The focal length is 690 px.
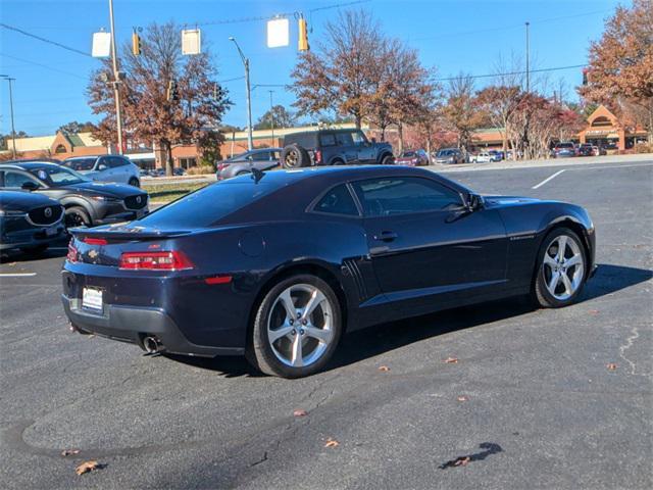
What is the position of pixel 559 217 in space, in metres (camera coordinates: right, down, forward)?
(2.11, -0.24, 6.23)

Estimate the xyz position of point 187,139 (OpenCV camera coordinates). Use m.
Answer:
(-10.52, -7.98, 52.16)

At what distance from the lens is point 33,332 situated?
21.0 feet

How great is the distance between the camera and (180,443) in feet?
12.3

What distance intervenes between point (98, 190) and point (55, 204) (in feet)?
5.27

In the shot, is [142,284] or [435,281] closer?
[142,284]

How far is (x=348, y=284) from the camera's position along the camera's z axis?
4918mm

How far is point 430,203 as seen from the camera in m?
5.63

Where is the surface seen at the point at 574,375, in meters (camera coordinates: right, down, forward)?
(1.62, 0.85, 4.49)

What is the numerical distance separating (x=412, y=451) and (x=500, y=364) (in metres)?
1.49

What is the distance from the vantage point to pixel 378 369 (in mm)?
4828

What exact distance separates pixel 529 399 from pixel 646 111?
56.7 m

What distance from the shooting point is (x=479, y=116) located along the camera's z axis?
187 ft

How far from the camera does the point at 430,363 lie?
4.88 m

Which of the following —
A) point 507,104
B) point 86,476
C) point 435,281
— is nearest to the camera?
point 86,476

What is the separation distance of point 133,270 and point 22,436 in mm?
1169

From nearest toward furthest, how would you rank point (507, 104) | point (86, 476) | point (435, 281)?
point (86, 476), point (435, 281), point (507, 104)

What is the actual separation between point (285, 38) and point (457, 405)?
21.1 meters

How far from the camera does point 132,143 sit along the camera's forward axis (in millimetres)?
57000

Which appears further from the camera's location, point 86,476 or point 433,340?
point 433,340

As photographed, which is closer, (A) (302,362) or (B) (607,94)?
(A) (302,362)

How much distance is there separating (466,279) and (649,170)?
19114 mm

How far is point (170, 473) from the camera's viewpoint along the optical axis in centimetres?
341
